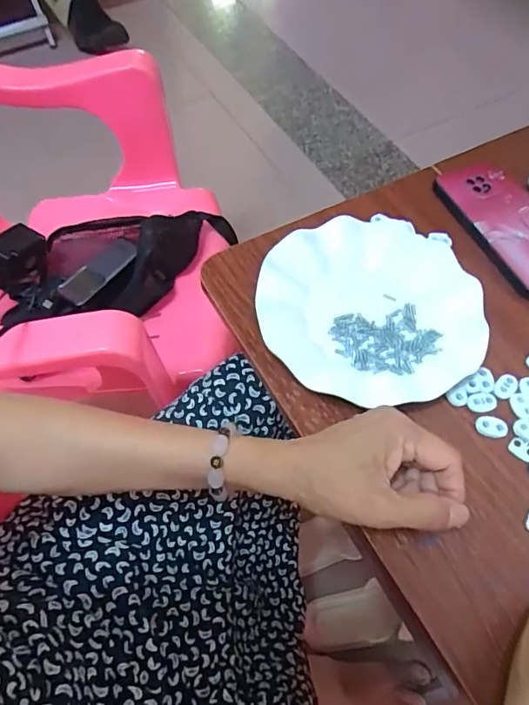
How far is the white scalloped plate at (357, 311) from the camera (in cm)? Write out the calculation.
Opposite edges: (255, 311), (484, 311)
Physical size ≈ 19.6 cm
Size in pixels = 484 - 255 = 229 px
Focal length ≈ 490 px
Distance = focal length * physical size / size in pixels = 490 * 19.6 / 229 = 41.9 cm
